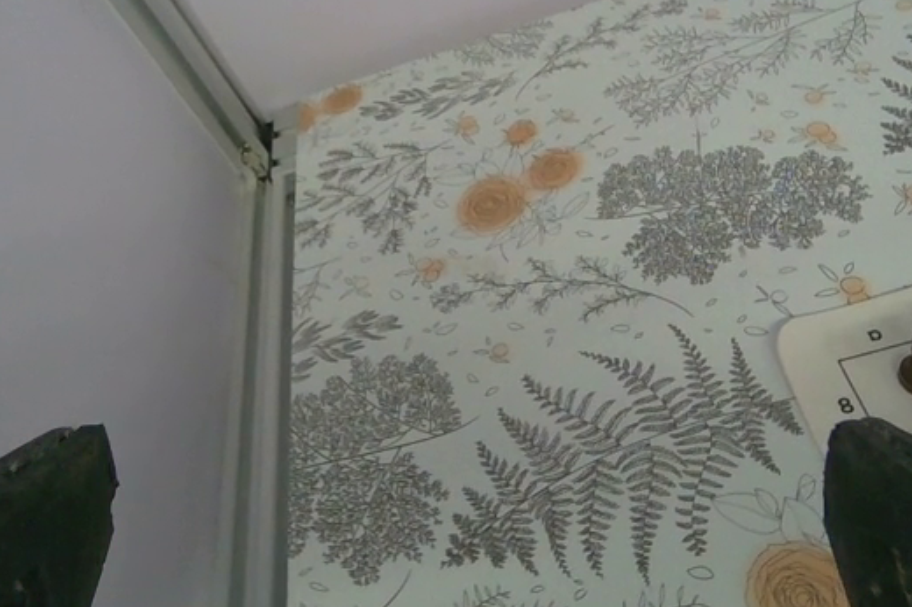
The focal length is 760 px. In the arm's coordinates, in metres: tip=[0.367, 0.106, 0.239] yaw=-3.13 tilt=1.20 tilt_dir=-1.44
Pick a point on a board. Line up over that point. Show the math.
Board: at (847, 344)
Spot straight below the gripper: below the picture
Offset right in the picture: about 0.102 m
Offset up in the picture: about 0.131 m
Picture right, in the arm's axes = (cos(yaw), sin(yaw)) = (cos(-3.13), sin(-3.13)) = (-1.000, -0.012)
Picture up, in the arm's axes = (-sin(yaw), cos(yaw)) = (0.012, -1.000)
Move = offset right * picture right + offset up * picture up = 0.102 * (-1.000, -0.012) + 0.131 * (0.012, -1.000) = (-0.100, -0.132) m
Goal = tip + move = (0.367, 0.106) + (-0.100, -0.132) = (0.267, -0.026) m
Distance to move = sqrt((-0.100)^2 + (-0.132)^2) = 0.166 m
Lined up already (within 0.02 m)? 0.166 >= 0.02, so no
